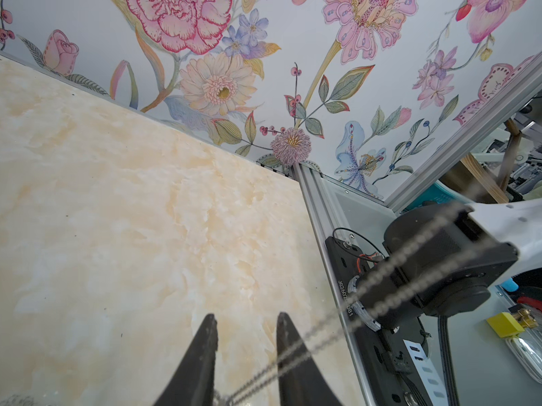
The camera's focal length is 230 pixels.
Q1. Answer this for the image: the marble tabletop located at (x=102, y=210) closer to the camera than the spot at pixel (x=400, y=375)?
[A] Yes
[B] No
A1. A

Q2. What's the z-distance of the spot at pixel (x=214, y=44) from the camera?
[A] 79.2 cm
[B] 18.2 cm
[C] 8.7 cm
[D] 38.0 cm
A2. D

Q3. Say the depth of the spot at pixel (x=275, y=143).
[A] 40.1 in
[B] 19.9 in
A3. B

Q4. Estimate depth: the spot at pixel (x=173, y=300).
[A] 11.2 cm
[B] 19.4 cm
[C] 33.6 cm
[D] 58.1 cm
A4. B

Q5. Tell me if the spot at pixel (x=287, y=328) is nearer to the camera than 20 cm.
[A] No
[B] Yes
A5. B

